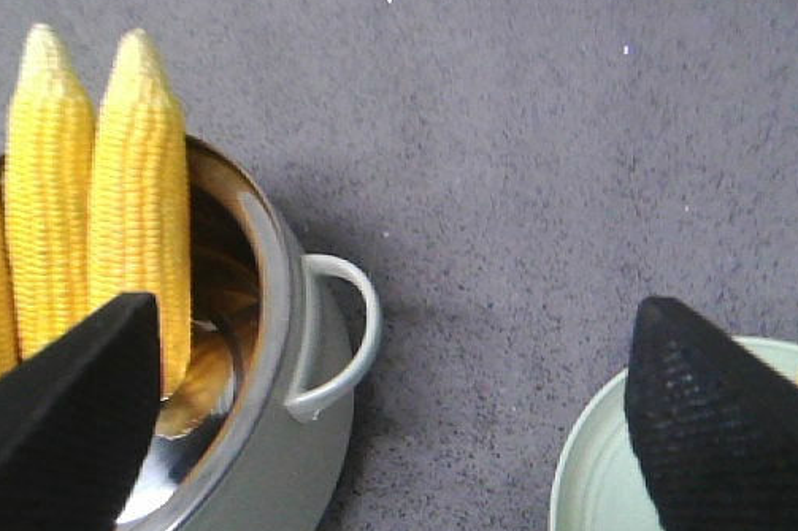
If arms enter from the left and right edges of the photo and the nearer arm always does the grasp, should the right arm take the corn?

no

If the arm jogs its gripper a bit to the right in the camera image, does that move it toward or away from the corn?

away from

